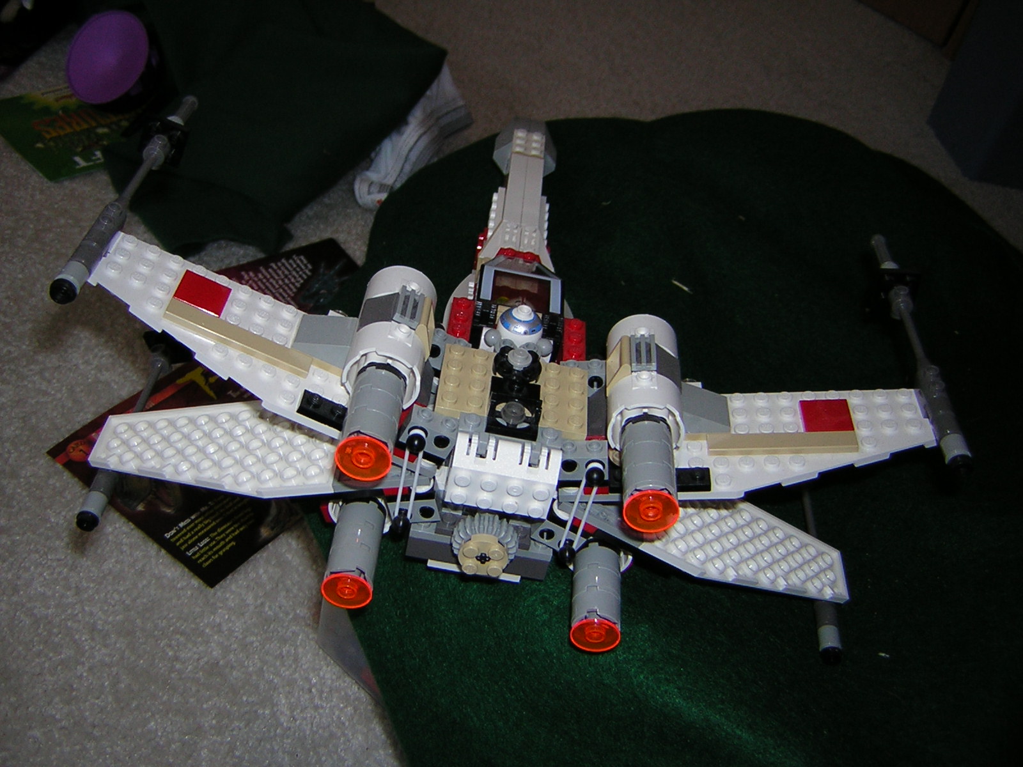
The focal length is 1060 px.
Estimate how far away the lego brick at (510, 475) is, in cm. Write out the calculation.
Endpoints: (451, 466), (557, 484)
True size ≈ 3.3 cm
Apparent size = √((557 - 451)² + (484 - 466)²) = 108 px
Depth = focal length · true size / apparent size = 1060 · 3.3 / 108 = 32.4 cm
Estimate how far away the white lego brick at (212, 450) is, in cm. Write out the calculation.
Endpoints: (104, 424), (333, 465)
True size ≈ 8.2 cm
Apparent size = √((333 - 104)² + (465 - 424)²) = 233 px
Depth = focal length · true size / apparent size = 1060 · 8.2 / 233 = 37.3 cm
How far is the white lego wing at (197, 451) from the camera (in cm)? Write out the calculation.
Endpoints: (104, 424), (333, 465)
True size ≈ 8.2 cm
Apparent size = √((333 - 104)² + (465 - 424)²) = 233 px
Depth = focal length · true size / apparent size = 1060 · 8.2 / 233 = 37.3 cm
